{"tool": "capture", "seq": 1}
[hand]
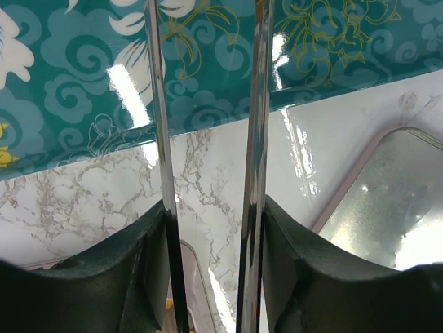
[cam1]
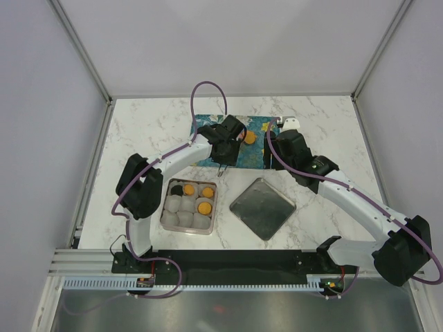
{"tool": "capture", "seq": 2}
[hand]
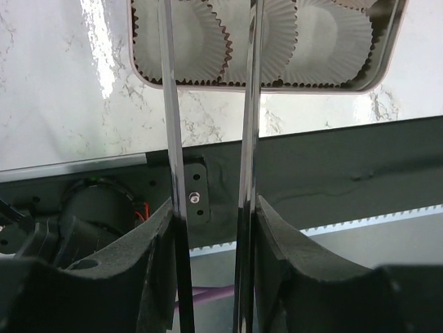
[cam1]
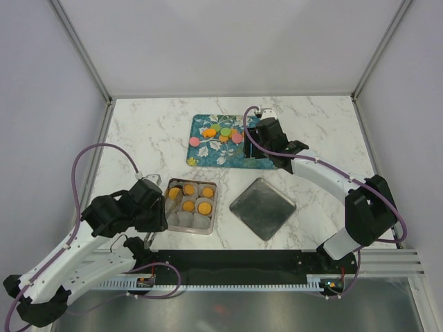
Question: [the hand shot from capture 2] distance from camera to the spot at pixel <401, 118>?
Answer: About 320 millimetres

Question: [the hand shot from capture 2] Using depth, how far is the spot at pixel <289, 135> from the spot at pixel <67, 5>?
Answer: About 210 millimetres

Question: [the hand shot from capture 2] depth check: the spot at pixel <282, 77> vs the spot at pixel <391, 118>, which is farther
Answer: The spot at pixel <391, 118>

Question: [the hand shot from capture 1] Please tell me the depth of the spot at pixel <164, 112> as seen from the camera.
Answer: About 199 millimetres

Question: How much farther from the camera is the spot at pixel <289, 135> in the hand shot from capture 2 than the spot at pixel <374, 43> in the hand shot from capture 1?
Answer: 112 millimetres

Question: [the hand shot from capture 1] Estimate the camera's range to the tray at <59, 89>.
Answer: About 192 millimetres

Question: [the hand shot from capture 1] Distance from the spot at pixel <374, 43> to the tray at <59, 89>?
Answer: About 194 millimetres

